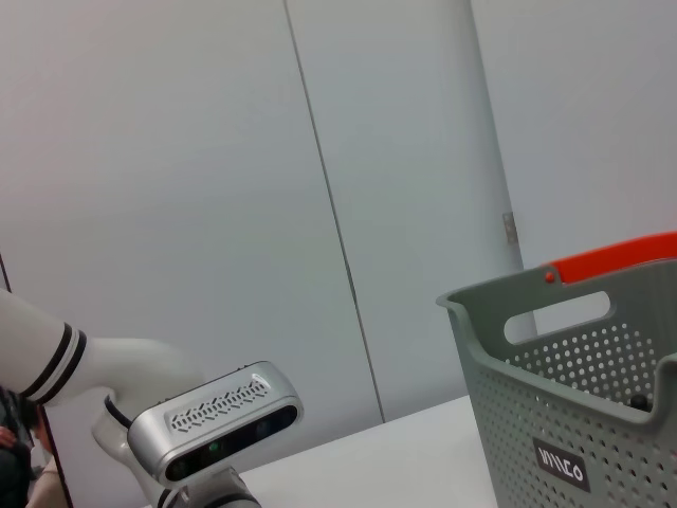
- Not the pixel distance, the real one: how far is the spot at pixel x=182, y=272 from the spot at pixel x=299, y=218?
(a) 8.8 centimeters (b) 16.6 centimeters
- (b)
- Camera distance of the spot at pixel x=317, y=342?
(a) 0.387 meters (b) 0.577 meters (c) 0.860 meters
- (c)
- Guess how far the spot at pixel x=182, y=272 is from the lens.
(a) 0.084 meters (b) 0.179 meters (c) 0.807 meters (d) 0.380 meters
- (c)
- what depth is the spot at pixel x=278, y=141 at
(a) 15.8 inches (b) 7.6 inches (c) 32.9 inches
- (c)
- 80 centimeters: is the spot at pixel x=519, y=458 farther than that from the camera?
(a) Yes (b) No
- (b)
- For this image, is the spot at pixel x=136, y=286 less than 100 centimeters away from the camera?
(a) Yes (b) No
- (a)
